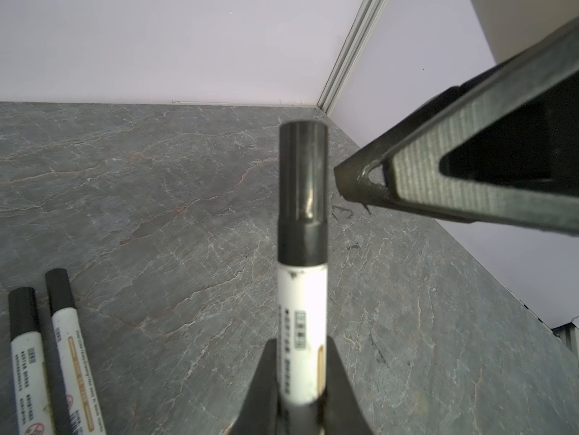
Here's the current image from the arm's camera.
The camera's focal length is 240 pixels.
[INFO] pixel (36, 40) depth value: 28.9 centimetres
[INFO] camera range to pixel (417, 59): 54.1 centimetres
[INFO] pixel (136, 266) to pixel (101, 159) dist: 14.4 centimetres
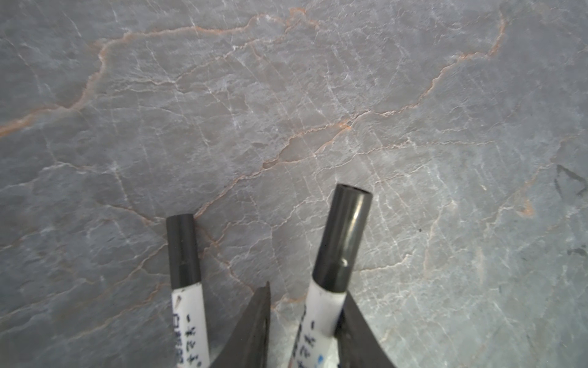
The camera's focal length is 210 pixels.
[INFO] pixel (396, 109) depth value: 17.4 centimetres
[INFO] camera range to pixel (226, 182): 13.0 centimetres
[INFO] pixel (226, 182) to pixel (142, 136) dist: 5.6 centimetres
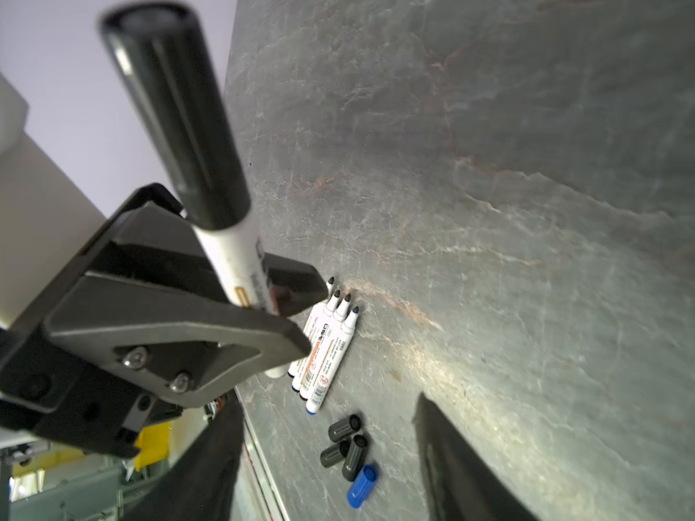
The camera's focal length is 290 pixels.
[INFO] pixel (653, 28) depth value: 12.8 centimetres
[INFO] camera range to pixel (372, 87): 25.2 centimetres
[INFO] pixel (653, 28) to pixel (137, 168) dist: 70.6 centimetres
